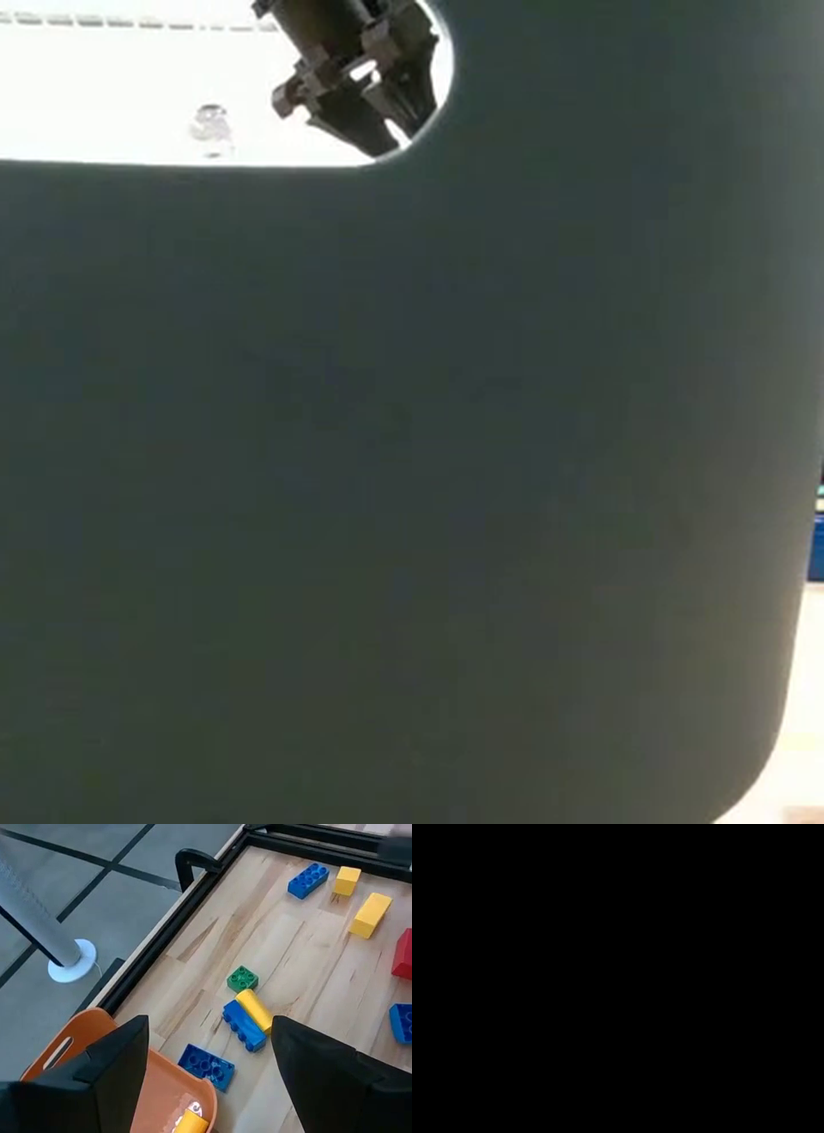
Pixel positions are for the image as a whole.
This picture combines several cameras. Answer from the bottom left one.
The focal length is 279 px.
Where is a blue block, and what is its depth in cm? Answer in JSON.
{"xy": [206, 1064], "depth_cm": 34.2}
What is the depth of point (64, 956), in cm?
151.7
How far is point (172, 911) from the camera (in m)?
0.493
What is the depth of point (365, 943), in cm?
40.4
